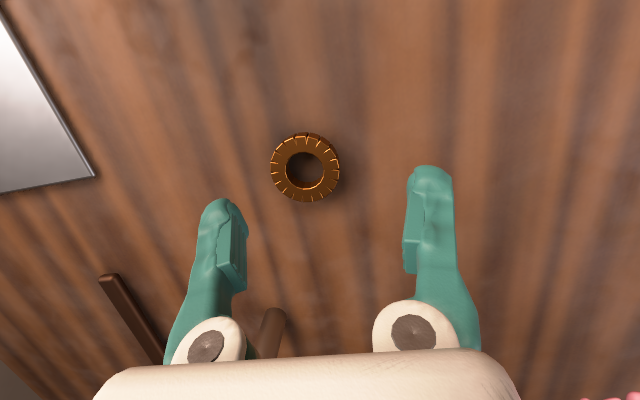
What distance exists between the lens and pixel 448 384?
3.9 cm

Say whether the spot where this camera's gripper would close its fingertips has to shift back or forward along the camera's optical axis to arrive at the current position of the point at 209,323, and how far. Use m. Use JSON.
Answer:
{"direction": "back", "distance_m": 0.049}

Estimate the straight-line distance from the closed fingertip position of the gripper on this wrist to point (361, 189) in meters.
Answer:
0.103

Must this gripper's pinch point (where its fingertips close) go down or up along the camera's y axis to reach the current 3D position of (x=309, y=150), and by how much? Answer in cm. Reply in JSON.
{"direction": "up", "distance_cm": 3.6}

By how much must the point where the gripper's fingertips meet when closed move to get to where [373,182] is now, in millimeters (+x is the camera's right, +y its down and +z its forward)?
(42, -15, 93)

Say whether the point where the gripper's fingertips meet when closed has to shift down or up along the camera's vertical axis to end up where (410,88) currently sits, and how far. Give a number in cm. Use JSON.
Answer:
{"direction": "up", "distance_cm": 7.6}

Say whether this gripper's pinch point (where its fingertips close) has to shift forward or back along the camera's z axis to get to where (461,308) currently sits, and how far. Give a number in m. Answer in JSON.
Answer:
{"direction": "back", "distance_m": 0.059}

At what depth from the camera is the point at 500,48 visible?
170mm

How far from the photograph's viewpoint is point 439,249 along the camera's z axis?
0.258ft

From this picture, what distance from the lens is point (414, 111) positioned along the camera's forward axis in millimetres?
191

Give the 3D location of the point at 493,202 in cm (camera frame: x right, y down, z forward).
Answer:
(13.6, 0.2, 21.5)

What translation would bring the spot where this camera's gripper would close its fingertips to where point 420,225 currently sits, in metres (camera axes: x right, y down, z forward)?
(0.031, 0.007, -0.036)

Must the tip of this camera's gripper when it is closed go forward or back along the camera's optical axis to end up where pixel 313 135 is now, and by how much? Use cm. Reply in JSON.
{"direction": "forward", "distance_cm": 7.4}

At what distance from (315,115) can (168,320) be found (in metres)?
0.286

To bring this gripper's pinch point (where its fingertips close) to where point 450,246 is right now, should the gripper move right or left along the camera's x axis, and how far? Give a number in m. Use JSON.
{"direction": "right", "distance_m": 0.037}

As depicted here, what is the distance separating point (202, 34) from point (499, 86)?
0.654ft

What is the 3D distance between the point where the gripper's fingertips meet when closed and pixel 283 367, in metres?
0.082

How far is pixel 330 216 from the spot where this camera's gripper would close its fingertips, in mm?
112

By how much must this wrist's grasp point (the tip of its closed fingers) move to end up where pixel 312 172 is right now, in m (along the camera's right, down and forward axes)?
(-0.007, -0.023, 0.095)

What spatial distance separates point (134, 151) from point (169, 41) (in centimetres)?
9.2
